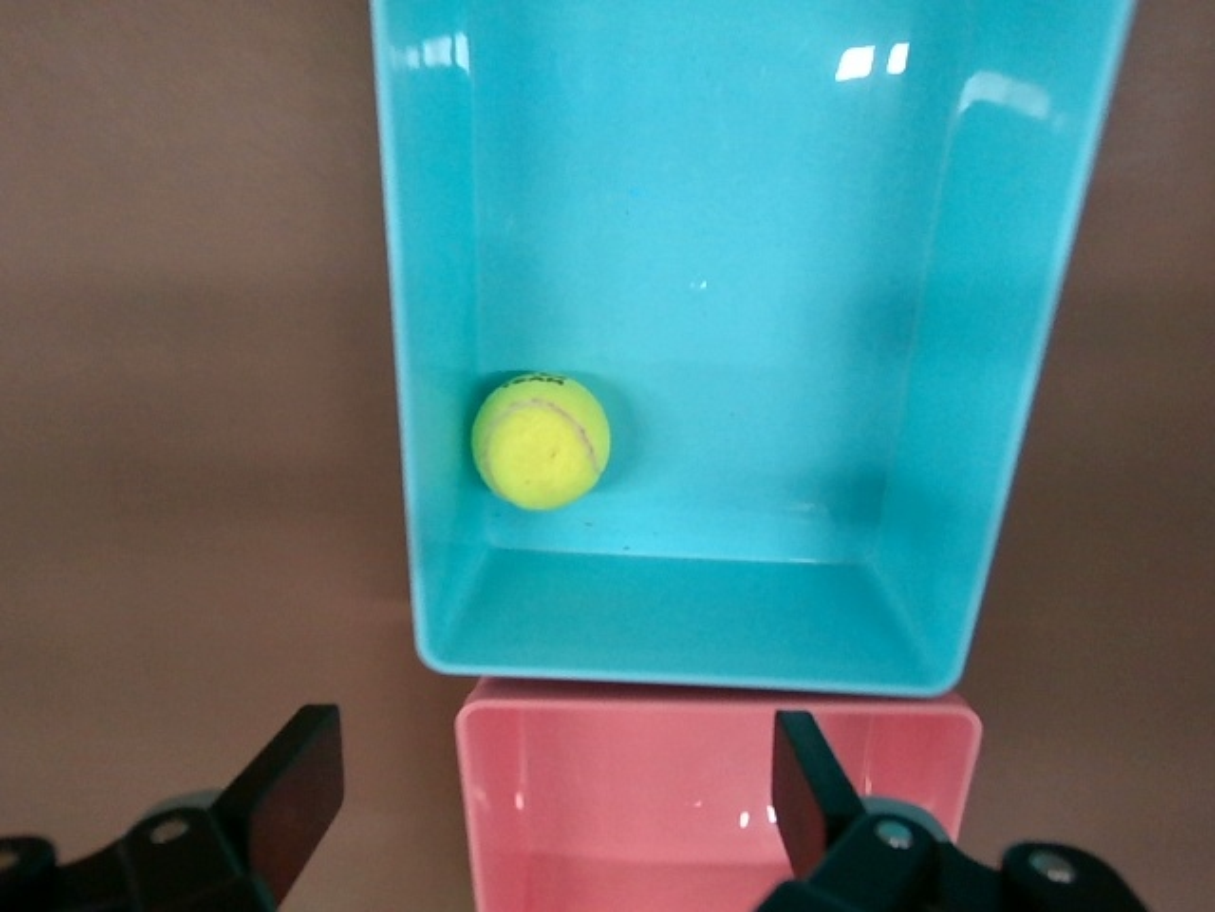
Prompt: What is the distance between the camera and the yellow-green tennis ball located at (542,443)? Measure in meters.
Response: 0.324

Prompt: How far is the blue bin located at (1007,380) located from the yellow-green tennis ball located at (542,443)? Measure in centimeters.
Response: 18.8

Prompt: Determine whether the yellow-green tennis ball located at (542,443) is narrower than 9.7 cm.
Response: Yes.

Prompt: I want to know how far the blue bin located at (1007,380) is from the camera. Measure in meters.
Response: 0.278

